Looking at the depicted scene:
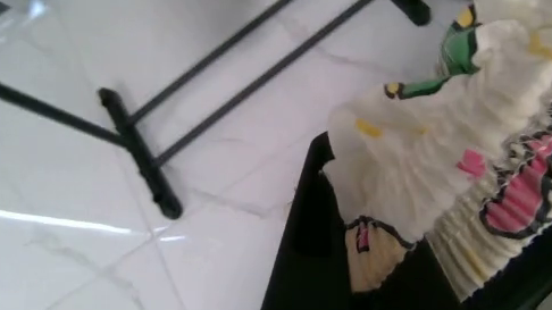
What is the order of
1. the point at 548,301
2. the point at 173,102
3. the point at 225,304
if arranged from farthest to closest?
the point at 173,102, the point at 225,304, the point at 548,301

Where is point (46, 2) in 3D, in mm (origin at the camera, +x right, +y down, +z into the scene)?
(-696, -464, 1172)

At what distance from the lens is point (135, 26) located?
104.2 centimetres

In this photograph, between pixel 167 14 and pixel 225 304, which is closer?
pixel 225 304

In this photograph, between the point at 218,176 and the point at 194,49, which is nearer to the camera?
the point at 218,176

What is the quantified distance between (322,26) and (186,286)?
0.66 metres

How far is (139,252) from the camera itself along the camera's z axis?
85.2cm

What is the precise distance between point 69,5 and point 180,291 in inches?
35.73

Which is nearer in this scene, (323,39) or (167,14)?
(323,39)

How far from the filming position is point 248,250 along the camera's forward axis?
77.7cm

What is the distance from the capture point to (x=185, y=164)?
877 millimetres

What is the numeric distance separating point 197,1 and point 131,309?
771mm

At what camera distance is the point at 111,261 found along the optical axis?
34.11 inches

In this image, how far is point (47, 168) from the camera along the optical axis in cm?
99.9

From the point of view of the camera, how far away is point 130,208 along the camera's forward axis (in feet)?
2.92

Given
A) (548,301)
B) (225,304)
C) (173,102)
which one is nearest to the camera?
(548,301)

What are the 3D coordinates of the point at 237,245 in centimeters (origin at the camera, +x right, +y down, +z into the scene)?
(-7.7, 19.0, 78.6)

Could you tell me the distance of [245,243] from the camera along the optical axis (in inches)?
30.78

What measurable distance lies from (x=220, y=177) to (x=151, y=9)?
0.54 metres

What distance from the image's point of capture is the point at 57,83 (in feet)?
3.52

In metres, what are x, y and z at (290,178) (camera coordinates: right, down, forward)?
(0.033, 0.050, 0.789)

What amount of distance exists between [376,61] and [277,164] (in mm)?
315

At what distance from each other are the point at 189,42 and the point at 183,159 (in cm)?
31.4
